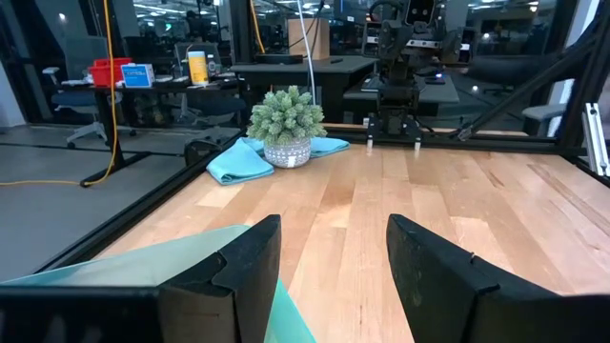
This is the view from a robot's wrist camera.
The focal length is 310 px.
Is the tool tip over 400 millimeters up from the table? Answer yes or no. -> No.
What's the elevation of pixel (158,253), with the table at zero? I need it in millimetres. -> 44 millimeters.
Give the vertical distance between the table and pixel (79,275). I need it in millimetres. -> 46 millimeters.
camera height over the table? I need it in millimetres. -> 238 millimeters.
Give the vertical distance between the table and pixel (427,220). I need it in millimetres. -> 0 millimeters.
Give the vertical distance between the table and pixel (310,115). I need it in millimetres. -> 101 millimeters.
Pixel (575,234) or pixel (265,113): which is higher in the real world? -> Pixel (265,113).
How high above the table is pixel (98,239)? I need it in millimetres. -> 16 millimeters.
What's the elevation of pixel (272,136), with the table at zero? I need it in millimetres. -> 71 millimeters.
